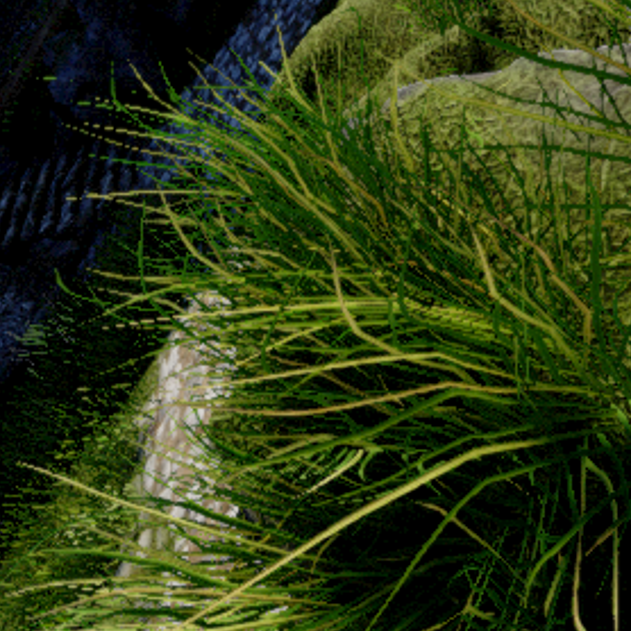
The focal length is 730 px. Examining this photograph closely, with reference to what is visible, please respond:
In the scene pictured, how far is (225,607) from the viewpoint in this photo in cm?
227

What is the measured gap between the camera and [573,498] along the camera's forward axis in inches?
57.8

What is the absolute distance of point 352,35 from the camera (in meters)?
5.54

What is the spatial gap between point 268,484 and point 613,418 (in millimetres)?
939

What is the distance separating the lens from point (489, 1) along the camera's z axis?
4248 mm

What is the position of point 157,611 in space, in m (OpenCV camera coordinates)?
(-0.31, 0.61, 1.77)

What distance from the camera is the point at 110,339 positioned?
10633mm

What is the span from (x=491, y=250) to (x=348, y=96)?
411 cm

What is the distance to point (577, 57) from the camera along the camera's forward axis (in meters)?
2.15

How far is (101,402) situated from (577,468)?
892 cm

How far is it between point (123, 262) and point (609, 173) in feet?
34.2

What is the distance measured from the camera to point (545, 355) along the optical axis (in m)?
1.38

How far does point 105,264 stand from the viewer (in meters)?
11.2

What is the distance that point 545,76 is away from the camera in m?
2.18

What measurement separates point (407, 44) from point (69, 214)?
29.8 feet

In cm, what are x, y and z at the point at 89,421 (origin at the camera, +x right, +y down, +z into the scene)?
(-267, 119, 996)

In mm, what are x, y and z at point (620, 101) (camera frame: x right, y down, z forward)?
(866, -602, 1880)
